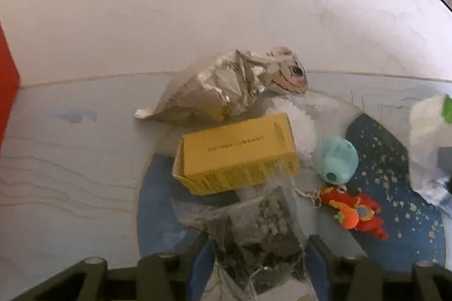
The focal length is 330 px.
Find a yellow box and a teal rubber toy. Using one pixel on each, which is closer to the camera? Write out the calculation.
Yellow box: at (238, 152), depth ≈ 19.7 cm
Teal rubber toy: at (339, 159), depth ≈ 23.5 cm
Depths: 19.7 < 23.5
Closer: yellow box
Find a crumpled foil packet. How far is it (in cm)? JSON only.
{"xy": [216, 90], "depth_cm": 19.9}
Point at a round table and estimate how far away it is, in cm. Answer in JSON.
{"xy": [180, 7], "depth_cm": 32.7}
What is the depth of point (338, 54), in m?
0.339
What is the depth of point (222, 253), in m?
0.142
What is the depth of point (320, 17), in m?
0.373
